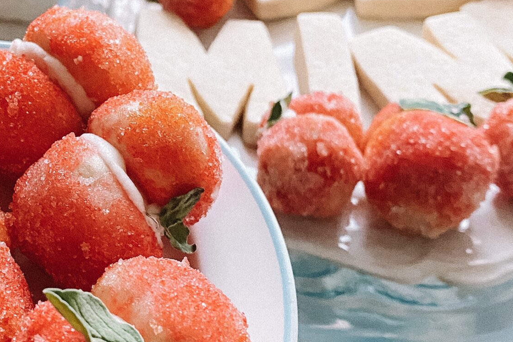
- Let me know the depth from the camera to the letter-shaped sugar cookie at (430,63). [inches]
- About 22.4 inches from the camera.
